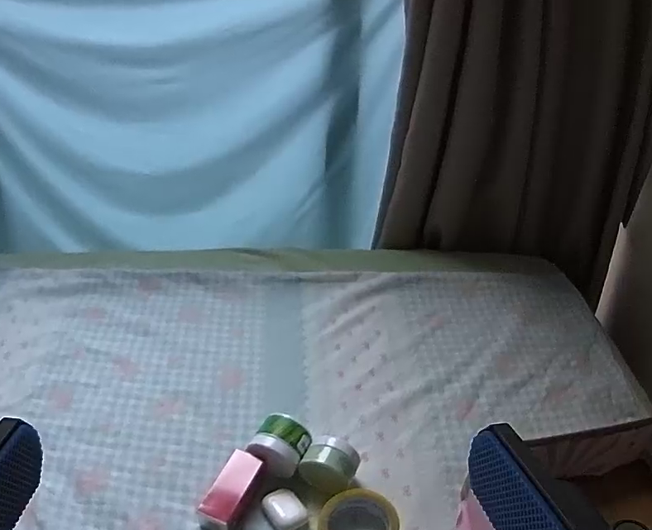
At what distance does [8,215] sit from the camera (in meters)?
1.18

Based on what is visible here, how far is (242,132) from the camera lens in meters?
1.15

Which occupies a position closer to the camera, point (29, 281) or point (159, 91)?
point (29, 281)

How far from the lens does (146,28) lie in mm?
997

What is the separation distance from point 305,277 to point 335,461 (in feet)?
1.45

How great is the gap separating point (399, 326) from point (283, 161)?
527 millimetres

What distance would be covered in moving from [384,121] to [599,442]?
0.85 meters

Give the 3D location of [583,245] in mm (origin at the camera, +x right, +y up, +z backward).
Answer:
(607, 50, -1086)

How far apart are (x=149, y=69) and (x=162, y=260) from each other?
0.45 metres

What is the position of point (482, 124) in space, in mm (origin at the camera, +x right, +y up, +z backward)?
(320, 280, -965)

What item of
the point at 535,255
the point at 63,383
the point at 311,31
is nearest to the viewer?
the point at 63,383

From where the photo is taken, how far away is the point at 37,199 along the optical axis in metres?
1.17

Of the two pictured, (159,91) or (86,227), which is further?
(86,227)

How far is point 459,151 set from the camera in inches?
39.28

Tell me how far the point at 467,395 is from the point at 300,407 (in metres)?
0.26

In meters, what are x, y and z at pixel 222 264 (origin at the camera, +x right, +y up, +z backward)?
(-0.203, 0.002, -0.992)

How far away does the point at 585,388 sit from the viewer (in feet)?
2.46

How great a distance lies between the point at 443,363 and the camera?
0.80 metres

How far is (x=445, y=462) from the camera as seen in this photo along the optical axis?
2.105 ft

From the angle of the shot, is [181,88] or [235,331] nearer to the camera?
[235,331]

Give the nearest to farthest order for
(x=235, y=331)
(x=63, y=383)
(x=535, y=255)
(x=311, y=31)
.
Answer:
(x=63, y=383)
(x=235, y=331)
(x=311, y=31)
(x=535, y=255)

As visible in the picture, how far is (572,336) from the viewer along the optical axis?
2.813ft

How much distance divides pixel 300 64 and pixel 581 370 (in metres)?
0.84
